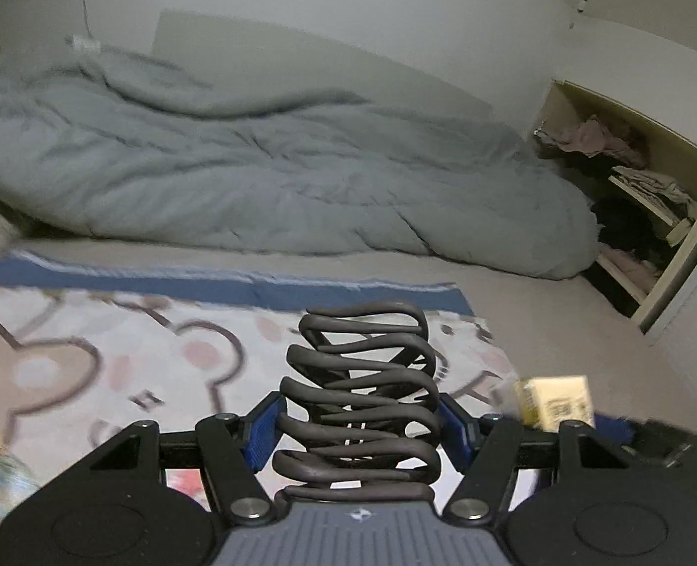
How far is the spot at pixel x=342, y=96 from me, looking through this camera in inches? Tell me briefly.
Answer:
Roughly 38.3 inches from the viewpoint.
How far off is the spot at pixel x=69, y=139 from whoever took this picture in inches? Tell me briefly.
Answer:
19.4 inches or so.
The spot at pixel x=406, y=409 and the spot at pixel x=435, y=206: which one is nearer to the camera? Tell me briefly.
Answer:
The closer one is the spot at pixel x=406, y=409.
